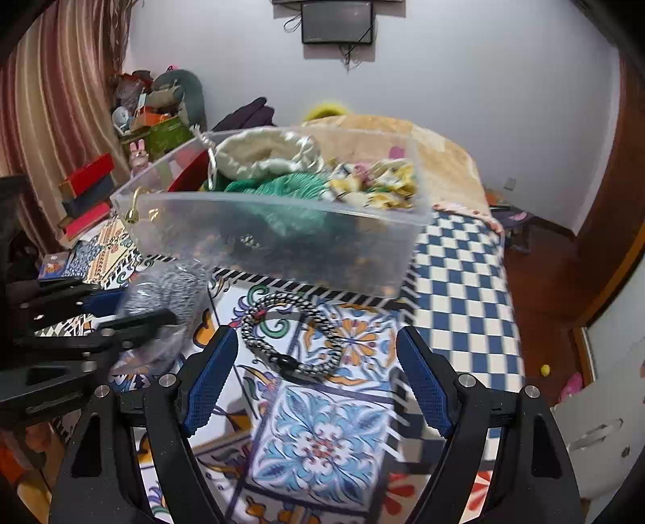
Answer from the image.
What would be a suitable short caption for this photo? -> A braided loop and a clear bin of fabrics on a colourful patterned tablecloth.
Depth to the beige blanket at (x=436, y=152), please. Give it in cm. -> Depth: 63.2 cm.
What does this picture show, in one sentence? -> Black gripper jaws with blue pads reach towards a table with a patterned cloth, where a braided ring-shaped band lies in front of a clear plastic bin of fabric items.
